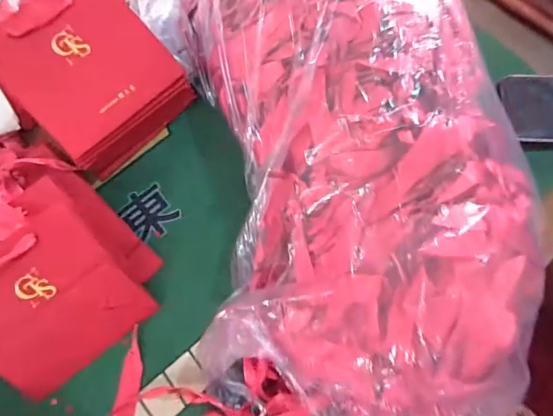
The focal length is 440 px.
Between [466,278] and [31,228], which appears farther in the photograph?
[31,228]

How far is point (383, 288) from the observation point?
0.334m

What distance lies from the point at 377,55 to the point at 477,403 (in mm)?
293

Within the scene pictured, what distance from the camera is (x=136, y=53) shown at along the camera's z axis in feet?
1.482

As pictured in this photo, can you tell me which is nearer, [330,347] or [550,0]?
[330,347]

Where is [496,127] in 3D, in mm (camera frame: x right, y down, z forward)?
(203, -74, 380)

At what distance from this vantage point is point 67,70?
445mm

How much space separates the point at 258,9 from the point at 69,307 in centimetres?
33.0

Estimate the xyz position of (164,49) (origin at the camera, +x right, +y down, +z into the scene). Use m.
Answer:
(-0.114, -0.164, 0.460)

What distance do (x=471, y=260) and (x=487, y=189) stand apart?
0.072 m

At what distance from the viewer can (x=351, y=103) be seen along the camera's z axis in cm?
34.5

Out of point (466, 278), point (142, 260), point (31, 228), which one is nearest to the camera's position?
point (466, 278)

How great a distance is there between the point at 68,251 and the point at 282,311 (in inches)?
8.84

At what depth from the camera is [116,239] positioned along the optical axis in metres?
0.452

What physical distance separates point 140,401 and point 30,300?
0.139m

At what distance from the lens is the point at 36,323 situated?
43.8 centimetres

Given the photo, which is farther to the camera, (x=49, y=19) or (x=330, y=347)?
(x=49, y=19)

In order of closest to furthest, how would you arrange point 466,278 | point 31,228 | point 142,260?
point 466,278
point 31,228
point 142,260

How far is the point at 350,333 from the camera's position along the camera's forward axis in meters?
0.337

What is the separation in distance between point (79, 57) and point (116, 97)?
0.167 feet

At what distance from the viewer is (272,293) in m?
0.390

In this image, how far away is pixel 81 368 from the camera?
1.472ft

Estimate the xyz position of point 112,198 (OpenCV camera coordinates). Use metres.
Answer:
(-0.176, -0.011, 0.499)
